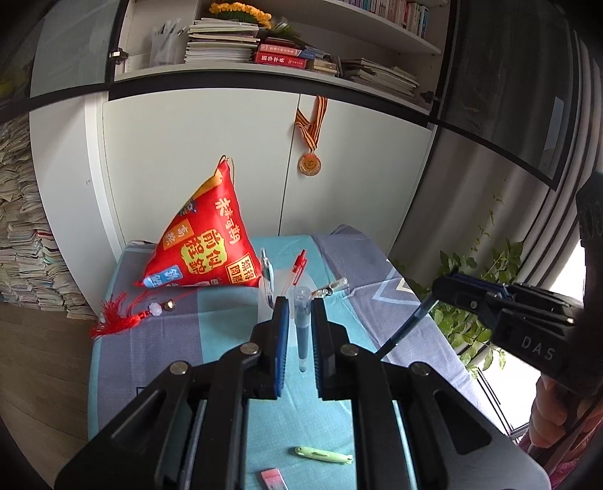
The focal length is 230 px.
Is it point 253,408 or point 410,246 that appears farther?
point 410,246

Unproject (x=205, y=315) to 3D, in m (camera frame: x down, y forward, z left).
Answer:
(0.104, 0.316, 0.147)

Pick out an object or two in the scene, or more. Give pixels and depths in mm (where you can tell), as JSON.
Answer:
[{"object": "clear-capped blue pen", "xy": [302, 326]}, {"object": "red festive pillow", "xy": [204, 241], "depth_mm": 292}, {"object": "red pen", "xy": [299, 266], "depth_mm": 290}, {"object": "pink eraser", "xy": [272, 478]}, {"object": "translucent cup", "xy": [266, 292], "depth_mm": 265}]

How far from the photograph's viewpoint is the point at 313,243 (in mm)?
511

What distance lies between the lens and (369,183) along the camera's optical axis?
746 mm

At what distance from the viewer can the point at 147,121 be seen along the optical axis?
0.41 metres

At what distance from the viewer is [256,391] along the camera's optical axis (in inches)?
2.52

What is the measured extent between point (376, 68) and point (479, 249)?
0.71 metres

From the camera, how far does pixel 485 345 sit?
58.6cm

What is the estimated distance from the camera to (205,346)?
0.907 feet

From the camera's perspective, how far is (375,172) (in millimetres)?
723

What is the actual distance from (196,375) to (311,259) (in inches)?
15.98

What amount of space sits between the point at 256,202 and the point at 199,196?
0.36 m

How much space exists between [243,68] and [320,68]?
0.773ft

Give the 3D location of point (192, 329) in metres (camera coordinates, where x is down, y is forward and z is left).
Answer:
(0.121, 0.291, 0.159)

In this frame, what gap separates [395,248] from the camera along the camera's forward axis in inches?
41.08

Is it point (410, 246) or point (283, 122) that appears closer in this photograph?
point (283, 122)

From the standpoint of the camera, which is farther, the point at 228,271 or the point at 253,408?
the point at 228,271
